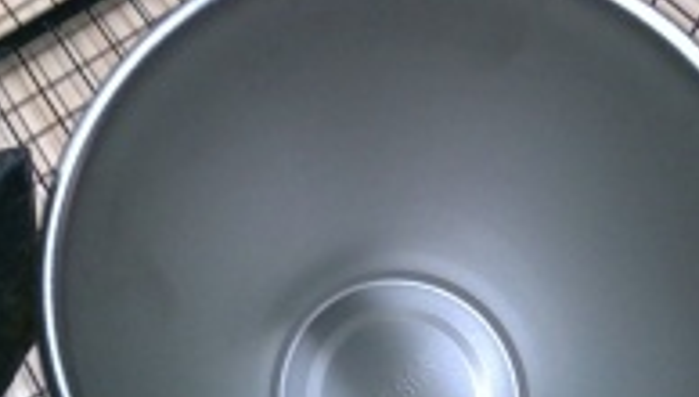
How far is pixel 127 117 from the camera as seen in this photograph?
0.297 ft

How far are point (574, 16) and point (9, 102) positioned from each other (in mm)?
190

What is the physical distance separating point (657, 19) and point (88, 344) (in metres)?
0.074

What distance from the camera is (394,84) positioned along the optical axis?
122mm

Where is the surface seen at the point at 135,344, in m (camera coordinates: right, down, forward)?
(-0.027, 0.018, 0.101)

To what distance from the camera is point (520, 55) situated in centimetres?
11.5

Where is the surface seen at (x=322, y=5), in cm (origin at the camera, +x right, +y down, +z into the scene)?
(-0.4, -2.6, 10.1)

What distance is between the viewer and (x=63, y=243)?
8.3 cm

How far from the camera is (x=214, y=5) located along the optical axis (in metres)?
0.094

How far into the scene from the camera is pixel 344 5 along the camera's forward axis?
0.335 feet

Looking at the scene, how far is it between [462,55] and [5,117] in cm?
16.5

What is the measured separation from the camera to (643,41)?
0.096m

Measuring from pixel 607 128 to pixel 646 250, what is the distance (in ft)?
0.056

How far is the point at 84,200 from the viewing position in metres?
0.086

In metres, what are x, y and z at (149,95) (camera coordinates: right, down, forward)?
(-0.024, -0.012, 0.092)

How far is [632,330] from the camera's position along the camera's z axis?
107mm
